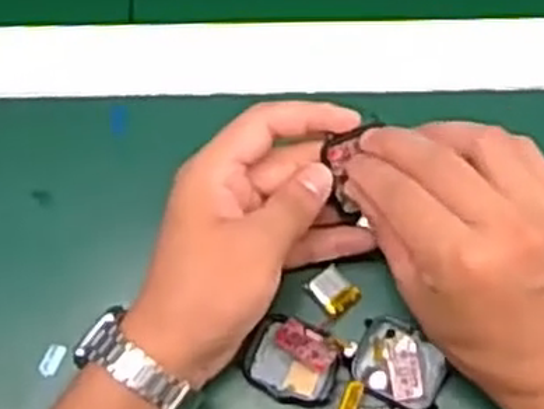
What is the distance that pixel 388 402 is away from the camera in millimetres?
447

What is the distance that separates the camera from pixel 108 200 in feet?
1.639

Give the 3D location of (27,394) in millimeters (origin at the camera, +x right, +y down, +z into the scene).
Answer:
(-120, 93, 472)

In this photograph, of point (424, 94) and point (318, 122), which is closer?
point (318, 122)

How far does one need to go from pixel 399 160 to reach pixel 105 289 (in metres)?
0.171

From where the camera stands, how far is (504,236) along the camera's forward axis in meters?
0.378

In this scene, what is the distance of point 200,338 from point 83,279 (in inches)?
4.30

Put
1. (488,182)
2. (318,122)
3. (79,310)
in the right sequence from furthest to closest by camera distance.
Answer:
(79,310) → (318,122) → (488,182)

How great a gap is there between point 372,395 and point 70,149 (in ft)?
0.654

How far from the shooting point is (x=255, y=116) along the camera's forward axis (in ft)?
1.428

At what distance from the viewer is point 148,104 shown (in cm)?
50.5

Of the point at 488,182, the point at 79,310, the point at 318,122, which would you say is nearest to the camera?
the point at 488,182

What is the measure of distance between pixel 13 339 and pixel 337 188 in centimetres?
17.9

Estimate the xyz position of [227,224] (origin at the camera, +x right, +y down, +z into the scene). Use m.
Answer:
(-0.019, 0.009, 0.414)

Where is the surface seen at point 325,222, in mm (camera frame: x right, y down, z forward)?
(26, 8, 465)

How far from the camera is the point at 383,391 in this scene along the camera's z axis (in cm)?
44.8

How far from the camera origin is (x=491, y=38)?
524mm

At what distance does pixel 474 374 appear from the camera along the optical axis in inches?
16.40

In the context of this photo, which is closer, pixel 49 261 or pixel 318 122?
pixel 318 122

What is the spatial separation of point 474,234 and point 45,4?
30.7 cm

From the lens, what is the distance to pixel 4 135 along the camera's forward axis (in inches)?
19.82

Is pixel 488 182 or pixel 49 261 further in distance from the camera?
pixel 49 261

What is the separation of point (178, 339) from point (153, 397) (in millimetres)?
28
